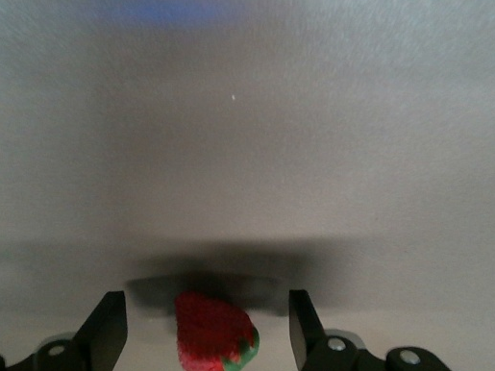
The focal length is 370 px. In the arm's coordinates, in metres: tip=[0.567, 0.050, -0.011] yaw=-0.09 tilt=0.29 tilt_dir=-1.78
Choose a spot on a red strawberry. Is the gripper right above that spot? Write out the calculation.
Red strawberry: pixel (217, 333)
Spot straight below the gripper: (207, 305)
Gap right in the image ≈ 0.006 m
Gap up in the image ≈ 0.008 m, after correcting for the viewing angle (in raw pixels, the point is below the landing spot)
Image right, in the arm's axes = (cos(yaw), sin(yaw)) = (cos(-0.09), sin(-0.09)) = (0.996, -0.090)
Image up, in the arm's axes = (-sin(yaw), cos(yaw)) = (0.090, 0.996)
Move = gap right × image right + gap up × image up = 0.006 × (0.996, -0.090) + 0.008 × (0.090, 0.996) = (0.007, 0.007) m
Target = tip + move = (0.567, 0.050) + (0.007, 0.007) = (0.574, 0.057) m
Length of the move = √(0.007² + 0.007²) = 0.010 m
Lined up (within 0.02 m)? 0.010 < 0.02, so yes
